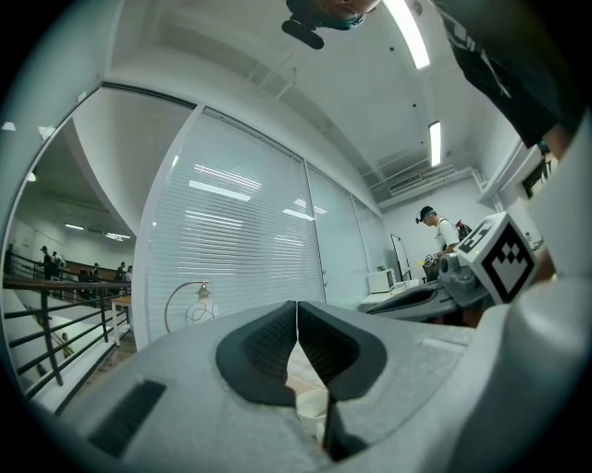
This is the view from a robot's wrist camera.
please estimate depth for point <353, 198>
2.10 m

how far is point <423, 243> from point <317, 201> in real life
3.11 m

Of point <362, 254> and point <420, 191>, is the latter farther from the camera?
yes

